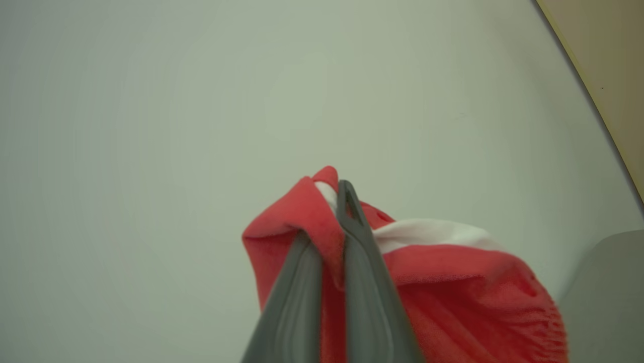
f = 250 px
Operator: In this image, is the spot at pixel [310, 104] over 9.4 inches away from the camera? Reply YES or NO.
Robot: YES
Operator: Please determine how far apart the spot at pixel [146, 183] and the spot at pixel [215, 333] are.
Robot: 8.4 inches
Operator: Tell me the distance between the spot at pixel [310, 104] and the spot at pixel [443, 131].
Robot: 12.2 inches
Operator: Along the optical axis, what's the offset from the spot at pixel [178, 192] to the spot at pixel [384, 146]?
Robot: 6.6 inches
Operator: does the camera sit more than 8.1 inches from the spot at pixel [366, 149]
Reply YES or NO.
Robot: YES
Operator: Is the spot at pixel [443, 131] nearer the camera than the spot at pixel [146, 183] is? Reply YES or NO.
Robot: NO
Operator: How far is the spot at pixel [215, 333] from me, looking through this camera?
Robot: 11.9 inches
